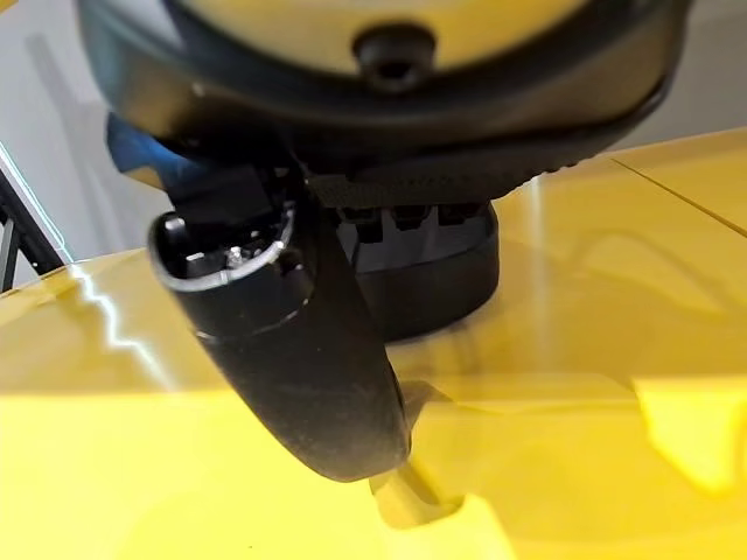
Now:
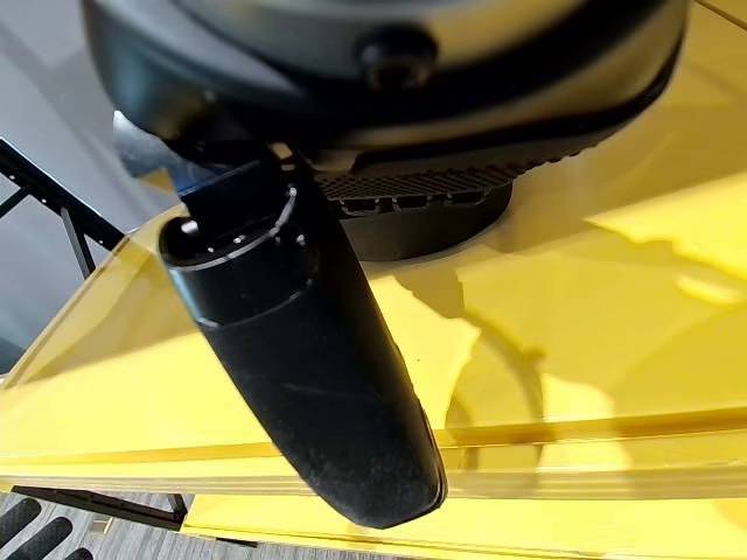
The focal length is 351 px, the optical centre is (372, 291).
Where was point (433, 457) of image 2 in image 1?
on the gripper
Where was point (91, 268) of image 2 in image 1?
[6, 287]
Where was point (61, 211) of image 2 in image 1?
[7, 221]
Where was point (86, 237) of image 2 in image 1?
[20, 255]
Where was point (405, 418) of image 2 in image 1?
on the gripper
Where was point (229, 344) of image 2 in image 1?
on the gripper
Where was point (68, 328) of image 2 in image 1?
out of view
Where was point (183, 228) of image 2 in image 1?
on the gripper
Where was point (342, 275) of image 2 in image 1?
on the gripper
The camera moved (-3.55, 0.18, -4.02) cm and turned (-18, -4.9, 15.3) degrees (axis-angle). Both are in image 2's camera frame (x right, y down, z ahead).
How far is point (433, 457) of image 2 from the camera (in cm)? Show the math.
Same point in image 1: it moves with the camera, so can't triangulate
Depth by eye: about 8.3 cm
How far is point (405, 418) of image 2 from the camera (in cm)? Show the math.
Same point in image 1: it moves with the camera, so can't triangulate
Depth by eye: about 7.4 cm
